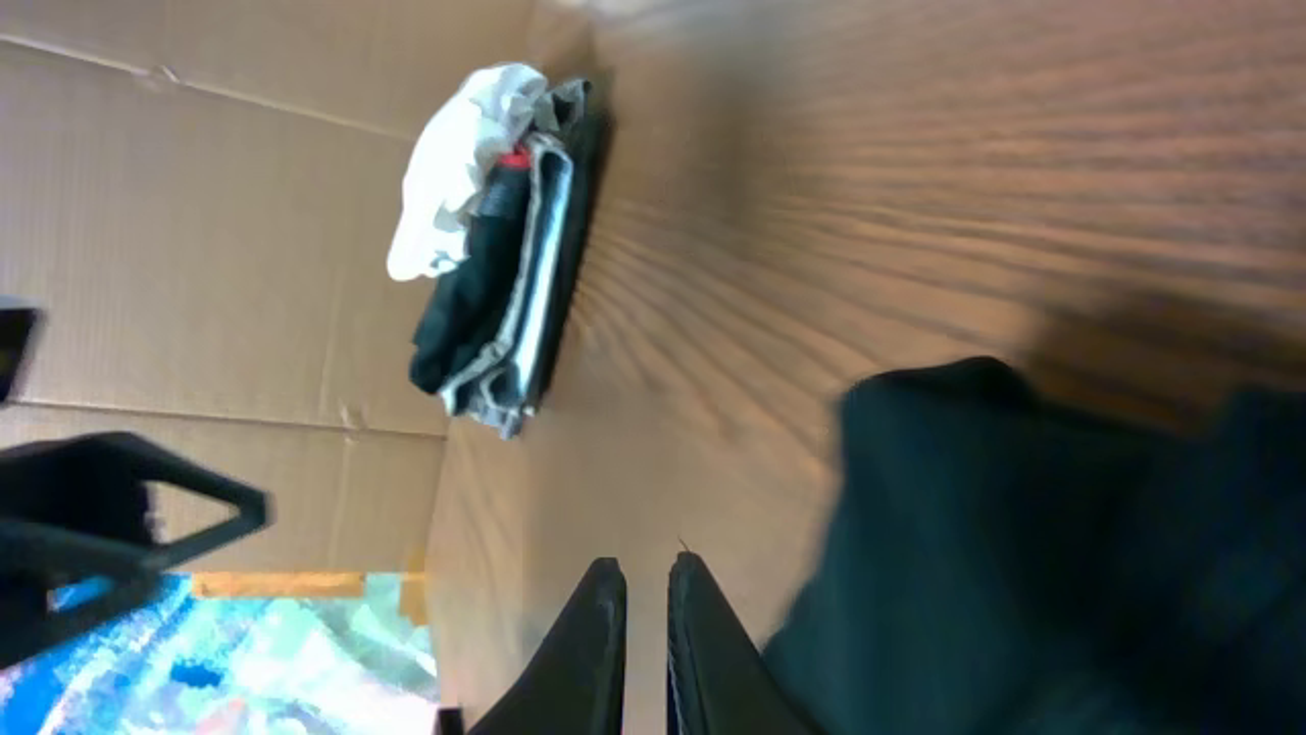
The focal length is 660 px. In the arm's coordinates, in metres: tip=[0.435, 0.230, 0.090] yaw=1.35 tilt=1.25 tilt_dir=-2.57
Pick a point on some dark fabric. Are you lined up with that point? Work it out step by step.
Dark fabric: at (1053, 589)
Where the gripper would land, going straight down: (897, 602)
Error right in the image: about 0.022 m
Error up in the image: about 0.003 m
Image right, in the arm's axes = (cos(yaw), sin(yaw)) = (cos(1.35), sin(1.35)) = (0.219, 0.976)
Image up, in the arm's axes = (-sin(yaw), cos(yaw)) = (-0.976, 0.219)
Move = error right * image right + error up * image up = 0.022 * (0.219, 0.976) + 0.003 * (-0.976, 0.219) = (0.002, 0.022) m
Target = tip + move = (0.435, 0.230) + (0.002, 0.022) = (0.437, 0.252) m
Length of the move = sqrt(0.002^2 + 0.022^2) = 0.022 m
Lined up (within 0.02 m)? 0.022 >= 0.02, so no
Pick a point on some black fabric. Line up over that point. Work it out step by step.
Black fabric: at (474, 288)
Where the gripper would land, going straight down: (897, 602)
Error right in the image: about -0.376 m
Error up in the image: about 0.205 m
Image right, in the arm's axes = (cos(yaw), sin(yaw)) = (cos(1.35), sin(1.35)) = (0.219, 0.976)
Image up, in the arm's axes = (-sin(yaw), cos(yaw)) = (-0.976, 0.219)
Move = error right * image right + error up * image up = -0.376 * (0.219, 0.976) + 0.205 * (-0.976, 0.219) = (-0.282, -0.322) m
Target = tip + move = (0.435, 0.230) + (-0.282, -0.322) = (0.153, -0.092) m
Length of the move = sqrt((-0.282)^2 + (-0.322)^2) = 0.428 m
Lined up before the move (within 0.02 m)? 0.428 >= 0.02, so no
